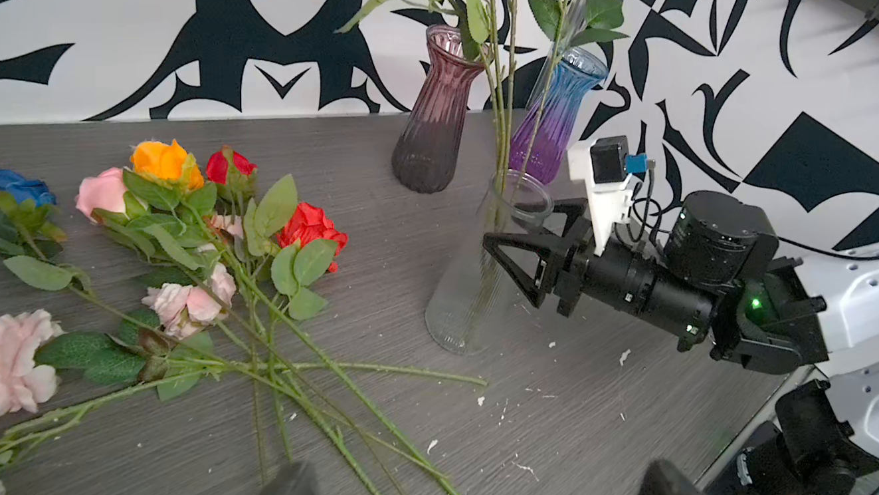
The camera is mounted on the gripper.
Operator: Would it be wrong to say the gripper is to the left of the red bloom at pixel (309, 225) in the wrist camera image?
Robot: Yes
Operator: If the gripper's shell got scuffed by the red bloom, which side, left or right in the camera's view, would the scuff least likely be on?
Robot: Right
